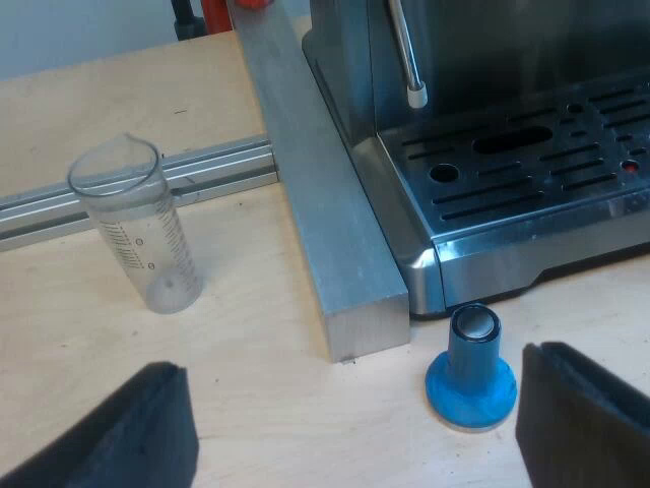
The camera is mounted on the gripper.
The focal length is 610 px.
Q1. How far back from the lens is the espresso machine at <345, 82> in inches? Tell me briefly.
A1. I'd say 17.0 inches.

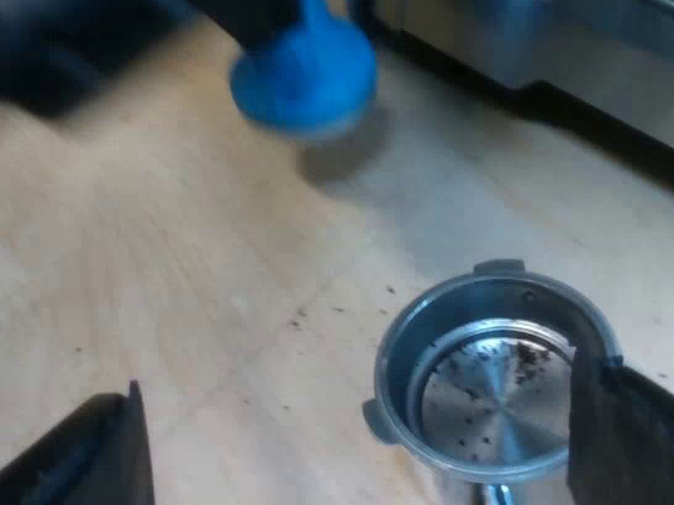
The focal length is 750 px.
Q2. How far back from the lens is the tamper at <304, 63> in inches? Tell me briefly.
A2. I'd say 9.5 inches.

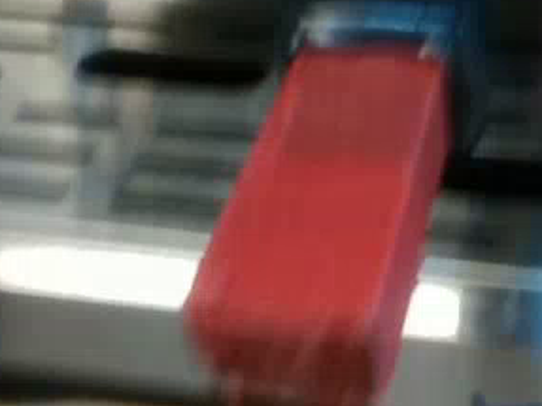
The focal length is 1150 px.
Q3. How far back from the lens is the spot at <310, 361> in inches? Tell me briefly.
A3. I'd say 4.8 inches.

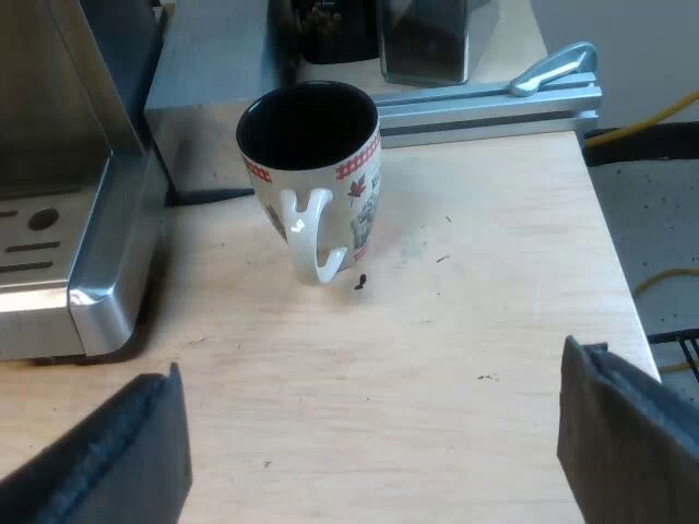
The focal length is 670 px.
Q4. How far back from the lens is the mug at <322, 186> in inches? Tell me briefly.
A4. I'd say 14.3 inches.

